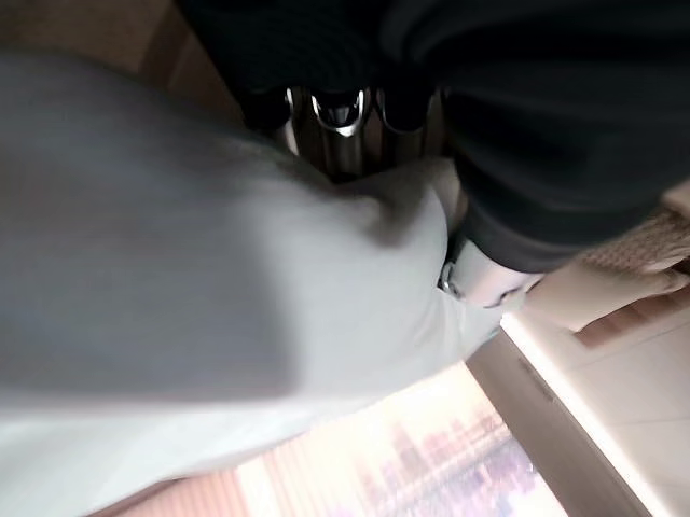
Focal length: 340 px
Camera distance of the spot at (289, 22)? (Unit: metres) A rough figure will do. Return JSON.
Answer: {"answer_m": 0.07}
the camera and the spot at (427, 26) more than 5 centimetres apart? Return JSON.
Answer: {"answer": true}
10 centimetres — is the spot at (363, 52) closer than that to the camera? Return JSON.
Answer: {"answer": true}
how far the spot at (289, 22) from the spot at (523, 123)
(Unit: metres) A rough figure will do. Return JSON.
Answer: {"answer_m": 0.05}
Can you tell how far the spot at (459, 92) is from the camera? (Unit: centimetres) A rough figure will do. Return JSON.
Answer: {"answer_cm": 7}
